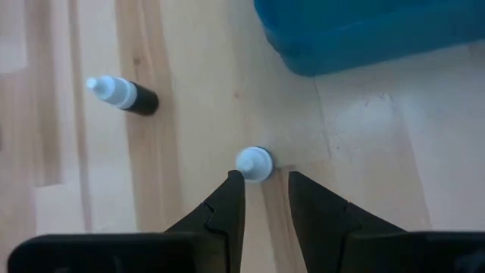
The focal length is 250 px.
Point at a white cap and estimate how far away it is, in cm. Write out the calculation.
Pixel: (253, 158)
Edges: (244, 148), (265, 179)
Apparent size = √((265 - 244)² + (179 - 148)²) = 37 px
Real size ≈ 2.2 cm
Depth = focal length · real size / apparent size = 250 · 2.2 / 37 = 14.9 cm
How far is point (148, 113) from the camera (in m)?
0.171
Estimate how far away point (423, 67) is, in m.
0.140
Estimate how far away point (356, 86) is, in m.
0.147
